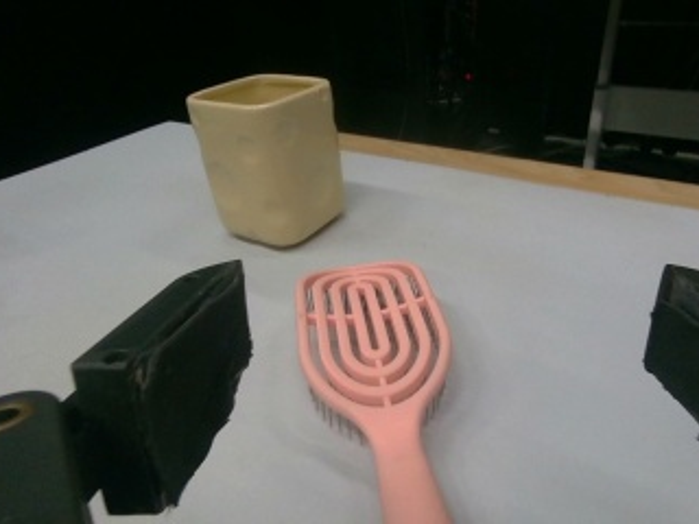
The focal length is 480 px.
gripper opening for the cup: 10.0 cm
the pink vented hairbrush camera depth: 23.2 cm
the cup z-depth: 30.5 cm
